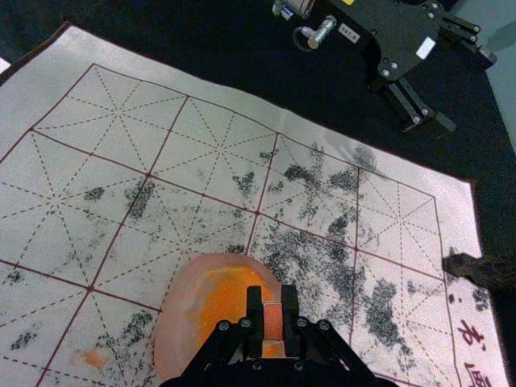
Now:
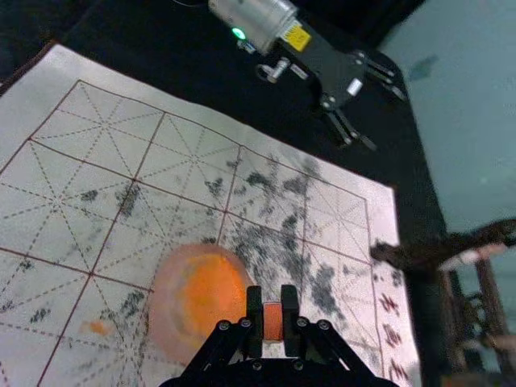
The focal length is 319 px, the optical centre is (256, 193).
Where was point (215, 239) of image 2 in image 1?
[244, 247]
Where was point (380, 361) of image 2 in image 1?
out of view
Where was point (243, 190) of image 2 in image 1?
[280, 187]
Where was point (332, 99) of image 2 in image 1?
[395, 65]
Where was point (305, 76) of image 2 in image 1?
[357, 38]
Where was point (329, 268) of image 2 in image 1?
[389, 285]
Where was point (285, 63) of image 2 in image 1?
[330, 22]
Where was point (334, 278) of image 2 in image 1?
[397, 299]
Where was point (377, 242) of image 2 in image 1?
[452, 252]
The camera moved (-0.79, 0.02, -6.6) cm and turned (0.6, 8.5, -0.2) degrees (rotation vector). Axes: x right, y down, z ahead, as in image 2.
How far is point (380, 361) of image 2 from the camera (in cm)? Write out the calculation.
Same point in image 1: out of view, so can't triangulate
Depth ≈ 33.0 cm
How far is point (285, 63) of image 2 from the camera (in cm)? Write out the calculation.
Same point in image 1: (330, 22)
Lens distortion: small
With the camera's turn undone = (330, 22) rotated by (-0.6, -8.5, 0.2) degrees = (282, 30)
Parallax in y = 30 − 63 = -33 px
Pixels from centre = 30 − 193 = -163 px
Depth = (focal length × move down − pixels from centre × move ahead) ÷ parallax = (319 × 0.02 − (-163) × (-6.6)) ÷ (-33) = (6.38 − 1075.8) ÷ (-33) = -1069.42 ÷ (-33) = 32.4 cm
